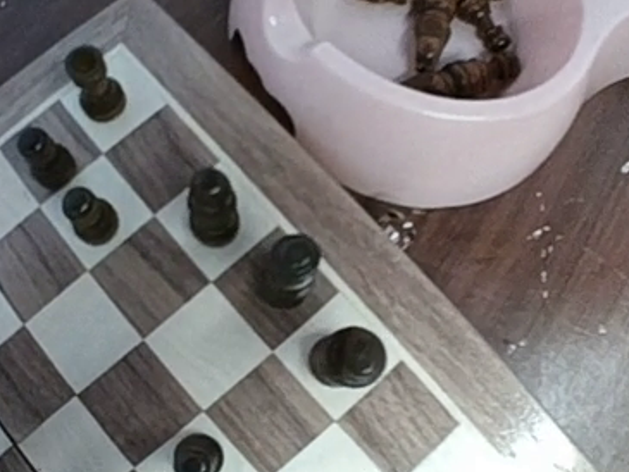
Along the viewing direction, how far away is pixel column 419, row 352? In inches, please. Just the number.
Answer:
7.5
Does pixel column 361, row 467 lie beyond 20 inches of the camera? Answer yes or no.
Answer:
no
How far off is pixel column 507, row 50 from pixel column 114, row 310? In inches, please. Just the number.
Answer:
7.7
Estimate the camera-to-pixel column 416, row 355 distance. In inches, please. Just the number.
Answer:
7.5
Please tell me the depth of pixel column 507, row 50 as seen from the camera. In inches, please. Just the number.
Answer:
9.5
